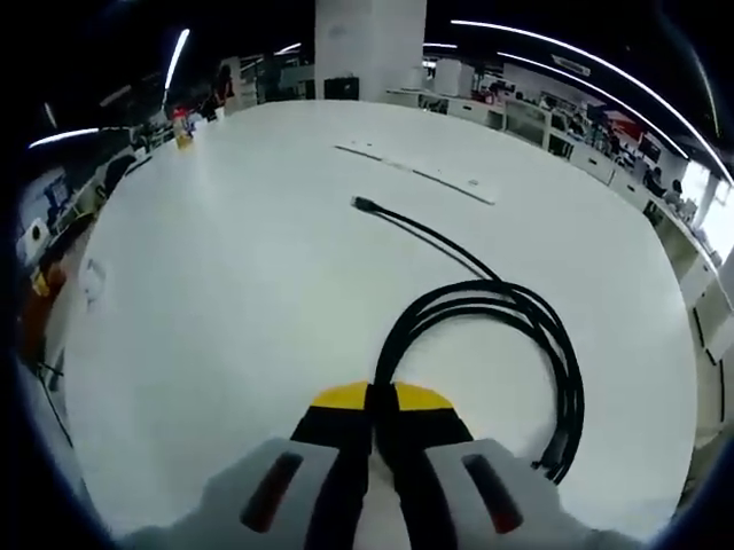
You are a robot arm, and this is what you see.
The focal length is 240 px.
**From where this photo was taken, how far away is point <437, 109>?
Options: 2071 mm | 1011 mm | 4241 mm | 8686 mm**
2071 mm

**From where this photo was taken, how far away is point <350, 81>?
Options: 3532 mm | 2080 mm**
2080 mm

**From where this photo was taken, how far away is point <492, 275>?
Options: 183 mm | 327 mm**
183 mm

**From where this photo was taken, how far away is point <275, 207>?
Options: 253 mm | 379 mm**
253 mm

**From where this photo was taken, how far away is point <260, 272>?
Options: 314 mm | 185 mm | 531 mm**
185 mm

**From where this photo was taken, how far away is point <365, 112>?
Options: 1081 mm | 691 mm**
691 mm

